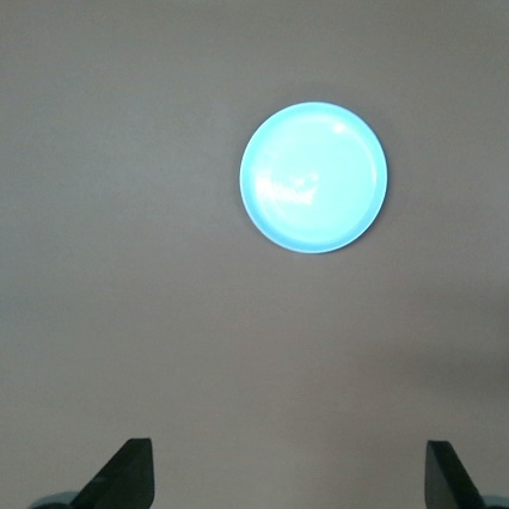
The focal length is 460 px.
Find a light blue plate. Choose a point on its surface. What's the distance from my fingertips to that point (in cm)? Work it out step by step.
Where the fingertips would meet: pixel (289, 466), depth ≈ 16.4 cm
Light blue plate: pixel (312, 167), depth ≈ 59.0 cm
Ahead = object depth - fingertip depth = 59.0 - 16.4 = 42.6 cm
Right of the fingertips ≈ 0.3 cm
Down from the fingertips ≈ -22.0 cm
Straight-line distance = √(ahead² + right² + down²) = √(42.6² + 0.3² + (-22.0)²) = 47.9 cm
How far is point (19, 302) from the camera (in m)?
0.650
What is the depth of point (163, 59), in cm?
59.2
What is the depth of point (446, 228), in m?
0.593
